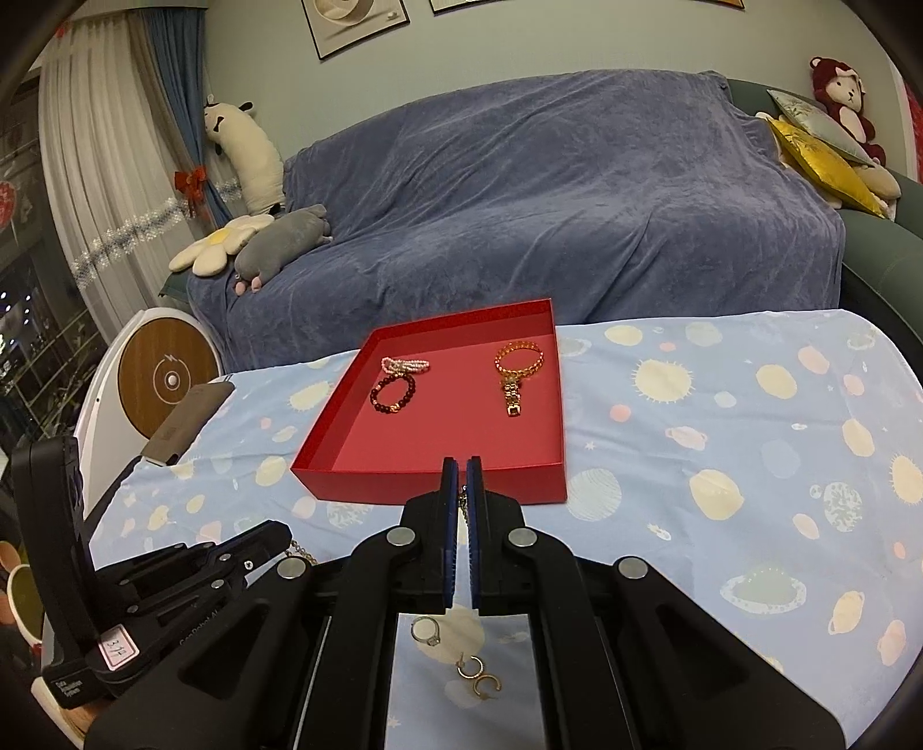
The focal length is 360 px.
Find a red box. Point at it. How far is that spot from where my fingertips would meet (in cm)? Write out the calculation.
Where the fingertips would meet: pixel (464, 472), depth ≈ 12.9 cm
Red box: pixel (360, 454), depth ≈ 35.9 cm
Forward = object depth − fingertip depth = 35.9 − 12.9 = 23.0 cm
Right of the fingertips ≈ -10.8 cm
Down from the fingertips ≈ 4.8 cm
Total distance = √(forward² + right² + down²) = √(23.0² + (-10.8)² + 4.8²) = 25.9 cm
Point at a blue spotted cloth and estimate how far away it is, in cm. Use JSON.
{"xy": [748, 454], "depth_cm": 22.3}
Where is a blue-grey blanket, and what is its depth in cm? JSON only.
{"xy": [610, 194], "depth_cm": 86.7}
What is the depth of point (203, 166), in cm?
119.9
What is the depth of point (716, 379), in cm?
29.9
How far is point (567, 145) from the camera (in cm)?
97.6
